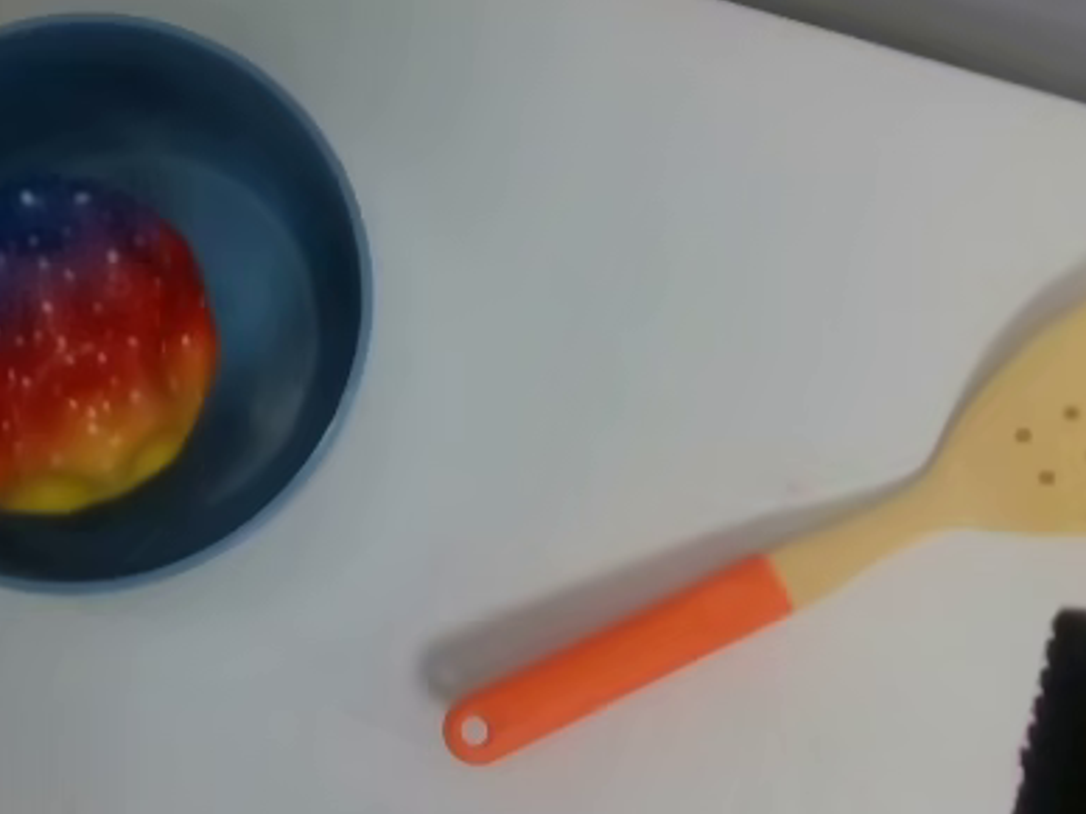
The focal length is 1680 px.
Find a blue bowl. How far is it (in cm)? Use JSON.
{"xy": [135, 104], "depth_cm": 36.4}
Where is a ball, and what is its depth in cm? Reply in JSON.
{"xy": [43, 351], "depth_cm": 33.8}
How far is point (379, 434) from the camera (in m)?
0.374
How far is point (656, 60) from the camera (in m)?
0.385
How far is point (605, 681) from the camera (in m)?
0.345
